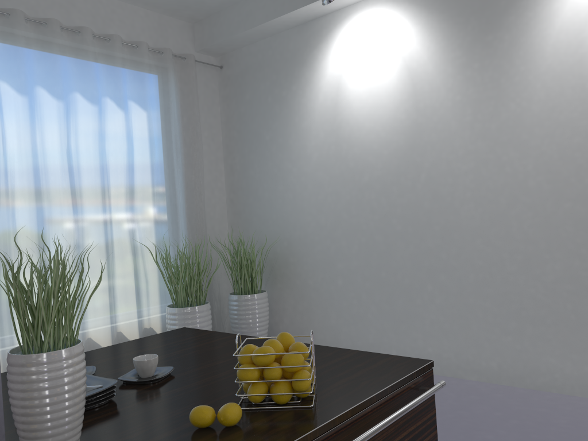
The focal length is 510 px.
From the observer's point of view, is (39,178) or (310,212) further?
(310,212)

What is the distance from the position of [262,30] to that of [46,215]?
2.62 meters

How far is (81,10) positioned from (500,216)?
3.92m

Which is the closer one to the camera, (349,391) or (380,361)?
(349,391)

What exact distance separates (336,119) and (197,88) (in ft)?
5.40

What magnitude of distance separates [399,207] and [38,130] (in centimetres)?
301

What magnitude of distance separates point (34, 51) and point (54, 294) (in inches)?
149

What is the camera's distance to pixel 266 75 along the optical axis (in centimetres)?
520

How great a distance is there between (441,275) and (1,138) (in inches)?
140

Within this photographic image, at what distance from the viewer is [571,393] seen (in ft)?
11.5

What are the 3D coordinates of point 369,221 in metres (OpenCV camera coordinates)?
(0.67, 0.01, 4.49)

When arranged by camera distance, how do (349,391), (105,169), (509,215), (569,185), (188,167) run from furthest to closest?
(188,167) → (105,169) → (509,215) → (569,185) → (349,391)

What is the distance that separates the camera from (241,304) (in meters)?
4.85

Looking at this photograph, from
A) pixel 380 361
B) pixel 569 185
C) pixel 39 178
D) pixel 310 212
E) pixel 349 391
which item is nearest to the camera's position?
pixel 349 391

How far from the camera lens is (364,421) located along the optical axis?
1309mm

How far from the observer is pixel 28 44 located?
4065 mm

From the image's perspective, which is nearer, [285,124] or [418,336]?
[418,336]

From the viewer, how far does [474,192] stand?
387cm

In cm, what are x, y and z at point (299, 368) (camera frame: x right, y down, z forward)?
(1, 38, 132)

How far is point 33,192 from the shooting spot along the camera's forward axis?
3980 mm

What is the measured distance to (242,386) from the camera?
1375 millimetres

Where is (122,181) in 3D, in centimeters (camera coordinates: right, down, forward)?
(-154, -35, 459)

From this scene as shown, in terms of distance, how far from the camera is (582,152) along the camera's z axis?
3398 mm
